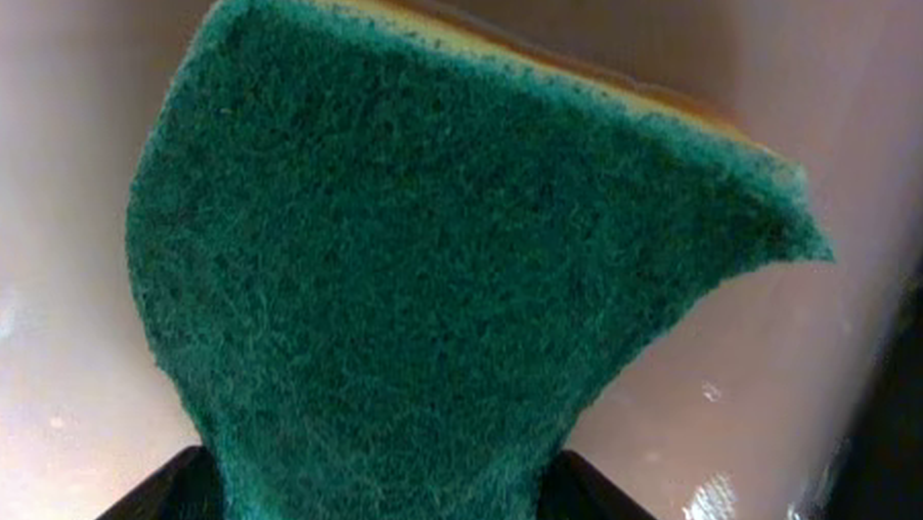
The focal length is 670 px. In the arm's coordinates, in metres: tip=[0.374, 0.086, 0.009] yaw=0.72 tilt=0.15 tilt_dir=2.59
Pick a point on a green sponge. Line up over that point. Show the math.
Green sponge: at (441, 215)
Spot straight below the gripper: (373, 484)
Offset right in the picture ≈ 0.007 m
Offset up in the picture ≈ 0.044 m
Picture right, in the arm's axes = (cos(yaw), sin(yaw)) = (cos(0.72), sin(0.72)) = (0.752, 0.659)
Picture up, in the arm's axes = (-sin(yaw), cos(yaw)) = (-0.659, 0.752)
Move = offset right × picture right + offset up × picture up = 0.007 × (0.752, 0.659) + 0.044 × (-0.659, 0.752) = (-0.024, 0.038) m
Target = tip + move = (0.374, 0.086) + (-0.024, 0.038) = (0.350, 0.124) m
Length of the move = √((-0.024)² + 0.038²) = 0.045 m
Lined up to begin with (within 0.02 m)? 0.045 ≥ 0.02, so no
